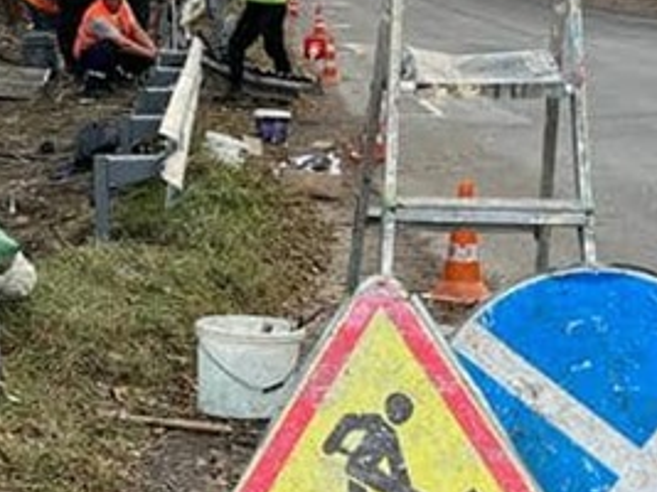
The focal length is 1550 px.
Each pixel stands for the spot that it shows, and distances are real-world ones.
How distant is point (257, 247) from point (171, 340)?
1912 mm

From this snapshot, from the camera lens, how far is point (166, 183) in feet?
28.9

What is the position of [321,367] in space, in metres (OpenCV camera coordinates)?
(-0.02, 0.26, 3.36)

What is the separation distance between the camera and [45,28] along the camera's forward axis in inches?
756

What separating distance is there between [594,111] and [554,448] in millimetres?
12325

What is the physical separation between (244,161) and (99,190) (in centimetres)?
295

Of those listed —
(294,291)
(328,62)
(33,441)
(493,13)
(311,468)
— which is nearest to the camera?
(311,468)

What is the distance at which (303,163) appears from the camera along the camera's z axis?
11868 millimetres

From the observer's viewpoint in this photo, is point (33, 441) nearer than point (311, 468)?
No

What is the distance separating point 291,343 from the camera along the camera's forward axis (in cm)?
575

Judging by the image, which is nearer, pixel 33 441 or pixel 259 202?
pixel 33 441

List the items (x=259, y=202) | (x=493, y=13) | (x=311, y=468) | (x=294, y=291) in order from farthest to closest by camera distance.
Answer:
(x=493, y=13)
(x=259, y=202)
(x=294, y=291)
(x=311, y=468)

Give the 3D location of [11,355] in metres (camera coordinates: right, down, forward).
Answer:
(-1.27, 0.44, 6.11)

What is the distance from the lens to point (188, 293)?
23.9 ft

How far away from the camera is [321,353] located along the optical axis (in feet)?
11.0

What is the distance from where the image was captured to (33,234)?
29.5ft

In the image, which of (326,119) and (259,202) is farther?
(326,119)

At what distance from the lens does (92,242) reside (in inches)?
327

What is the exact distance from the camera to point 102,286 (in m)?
7.11

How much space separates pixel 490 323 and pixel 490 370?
11 cm

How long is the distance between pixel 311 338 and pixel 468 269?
3.23ft

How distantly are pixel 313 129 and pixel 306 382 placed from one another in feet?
36.1

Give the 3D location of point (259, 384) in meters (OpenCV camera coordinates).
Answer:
(-0.26, 0.52, 5.77)
